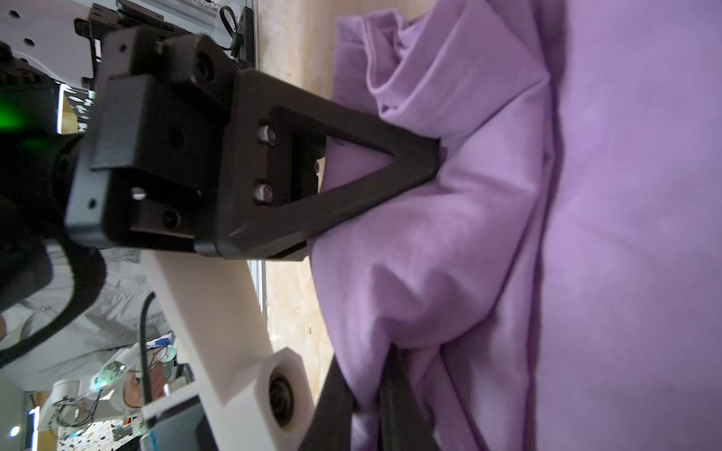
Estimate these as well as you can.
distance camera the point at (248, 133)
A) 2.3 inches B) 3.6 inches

B

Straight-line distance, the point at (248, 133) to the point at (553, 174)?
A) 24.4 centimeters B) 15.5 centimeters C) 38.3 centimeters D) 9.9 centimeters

D

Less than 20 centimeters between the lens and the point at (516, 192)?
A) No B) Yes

B

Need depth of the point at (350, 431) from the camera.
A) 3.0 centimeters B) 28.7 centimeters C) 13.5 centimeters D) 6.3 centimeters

D

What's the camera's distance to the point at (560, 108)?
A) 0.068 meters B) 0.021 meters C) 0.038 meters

A

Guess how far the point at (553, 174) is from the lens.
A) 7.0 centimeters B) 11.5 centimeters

A

